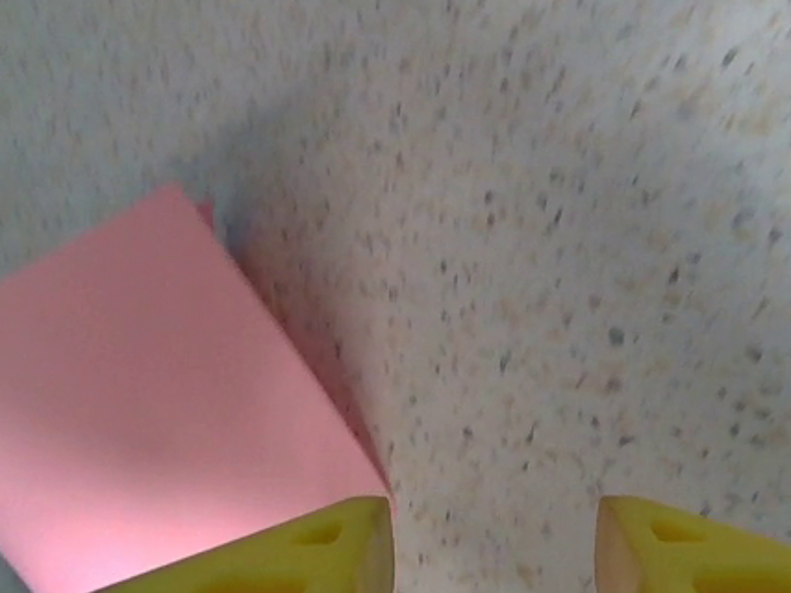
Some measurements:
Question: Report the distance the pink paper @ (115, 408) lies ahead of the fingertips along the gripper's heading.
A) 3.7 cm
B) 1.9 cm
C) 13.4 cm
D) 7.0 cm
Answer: D

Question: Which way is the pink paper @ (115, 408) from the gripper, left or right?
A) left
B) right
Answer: A

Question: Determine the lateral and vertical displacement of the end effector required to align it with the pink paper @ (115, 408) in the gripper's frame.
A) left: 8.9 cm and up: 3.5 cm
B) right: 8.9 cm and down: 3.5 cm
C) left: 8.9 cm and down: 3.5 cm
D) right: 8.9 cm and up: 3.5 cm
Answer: C

